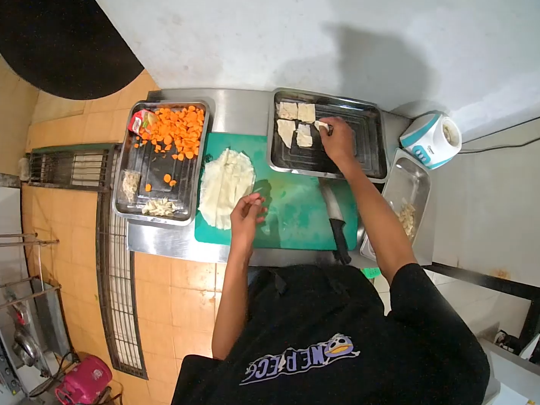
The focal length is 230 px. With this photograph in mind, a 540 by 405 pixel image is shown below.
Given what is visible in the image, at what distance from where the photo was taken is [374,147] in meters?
0.63

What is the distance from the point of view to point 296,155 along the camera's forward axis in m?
0.61

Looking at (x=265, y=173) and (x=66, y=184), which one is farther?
(x=66, y=184)

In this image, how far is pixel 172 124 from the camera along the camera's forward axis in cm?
60.3

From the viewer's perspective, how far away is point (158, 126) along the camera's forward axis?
603mm

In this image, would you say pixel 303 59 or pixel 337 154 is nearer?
pixel 303 59

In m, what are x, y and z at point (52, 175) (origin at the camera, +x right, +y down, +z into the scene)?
(-1.700, -0.214, 1.216)

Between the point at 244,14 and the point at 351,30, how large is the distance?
0.21m

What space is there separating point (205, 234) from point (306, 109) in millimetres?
441

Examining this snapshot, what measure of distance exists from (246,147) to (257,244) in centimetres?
25.7

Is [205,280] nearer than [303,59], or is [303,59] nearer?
[303,59]

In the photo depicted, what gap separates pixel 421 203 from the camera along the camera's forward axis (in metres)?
0.63

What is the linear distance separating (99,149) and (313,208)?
1.48 metres

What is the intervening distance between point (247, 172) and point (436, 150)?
0.56 metres

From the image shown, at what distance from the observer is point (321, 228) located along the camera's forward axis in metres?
0.61

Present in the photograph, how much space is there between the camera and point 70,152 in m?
1.19

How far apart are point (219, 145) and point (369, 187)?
39.6 cm

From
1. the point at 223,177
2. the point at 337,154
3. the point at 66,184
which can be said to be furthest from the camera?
the point at 66,184

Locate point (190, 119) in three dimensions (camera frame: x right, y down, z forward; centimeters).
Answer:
(-22.7, -23.6, 61.0)

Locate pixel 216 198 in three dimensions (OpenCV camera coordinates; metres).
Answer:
(-0.139, -0.011, 0.593)

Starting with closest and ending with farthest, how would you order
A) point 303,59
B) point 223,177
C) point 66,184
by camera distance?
point 303,59 < point 223,177 < point 66,184

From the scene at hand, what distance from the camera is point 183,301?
1312 millimetres

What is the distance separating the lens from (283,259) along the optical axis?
121.7 cm
